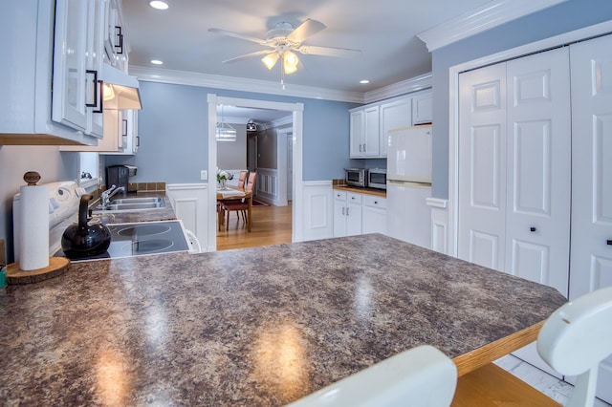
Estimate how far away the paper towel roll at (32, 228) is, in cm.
108.8
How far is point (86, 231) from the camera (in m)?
1.35
